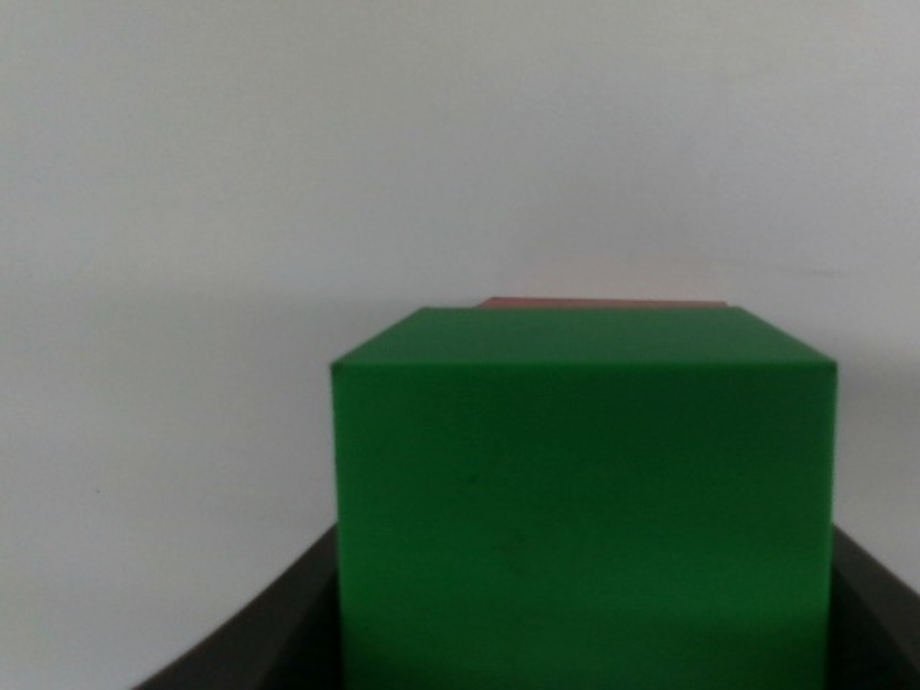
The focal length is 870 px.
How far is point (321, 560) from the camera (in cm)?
9.9
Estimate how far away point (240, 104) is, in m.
0.18
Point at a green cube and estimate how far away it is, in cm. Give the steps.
Position in the image: (583, 499)
Opposite edges: (338, 498), (830, 498)
Span in pixels = 830 - 338 = 492 px
Actual span ≈ 5.2 cm
Distance = focal length × actual span / span in pixels = 870 × 5.2 / 492 = 9.2 cm
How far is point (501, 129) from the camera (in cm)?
18.1
